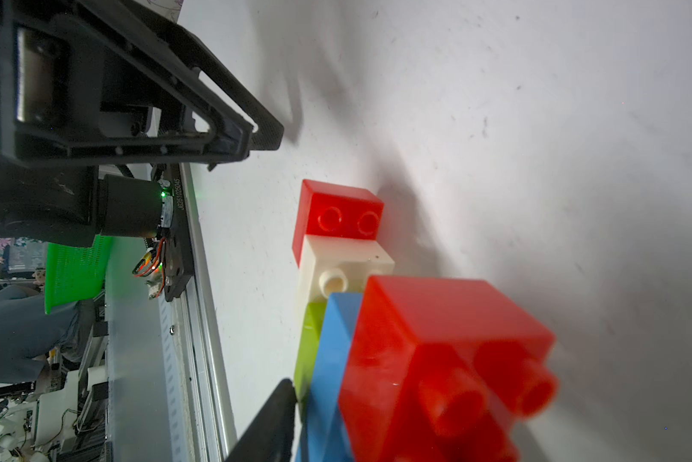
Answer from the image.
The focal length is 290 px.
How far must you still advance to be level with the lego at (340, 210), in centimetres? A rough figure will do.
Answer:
About 4 centimetres, forward only.
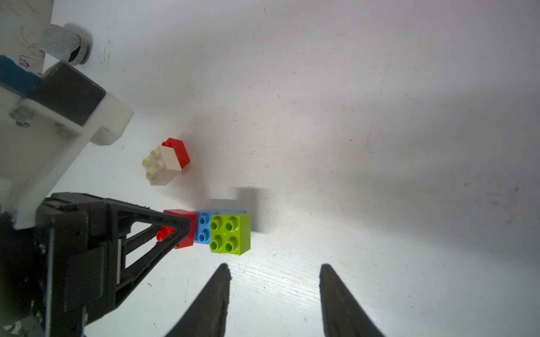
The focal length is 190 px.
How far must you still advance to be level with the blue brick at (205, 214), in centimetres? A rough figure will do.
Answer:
About 10 centimetres, forward only.
